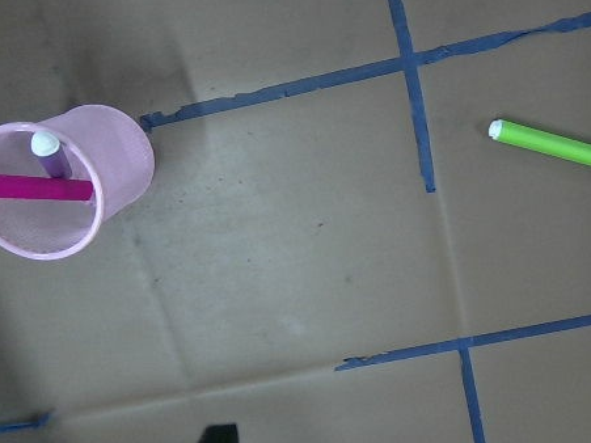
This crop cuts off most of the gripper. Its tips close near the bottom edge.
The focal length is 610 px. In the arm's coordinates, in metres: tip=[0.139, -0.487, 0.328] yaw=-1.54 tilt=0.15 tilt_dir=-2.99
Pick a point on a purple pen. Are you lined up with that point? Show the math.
Purple pen: pixel (46, 146)
Going straight down, the gripper lands at: (383, 189)
Error right in the picture: about -0.213 m
Error up in the picture: about 0.051 m
Picture right, in the arm's axes = (cos(yaw), sin(yaw)) = (cos(-1.54), sin(-1.54)) = (0.031, -1.000)
Picture up, in the arm's axes = (-sin(yaw), cos(yaw)) = (1.000, 0.031)
Move = error right * picture right + error up * picture up = -0.213 * (0.031, -1.000) + 0.051 * (1.000, 0.031) = (0.044, 0.215) m
Goal = tip + move = (0.139, -0.487) + (0.044, 0.215) = (0.183, -0.272) m
Length of the move = sqrt(0.044^2 + 0.215^2) = 0.219 m
Lined up (within 0.02 m)? 0.219 >= 0.02, so no
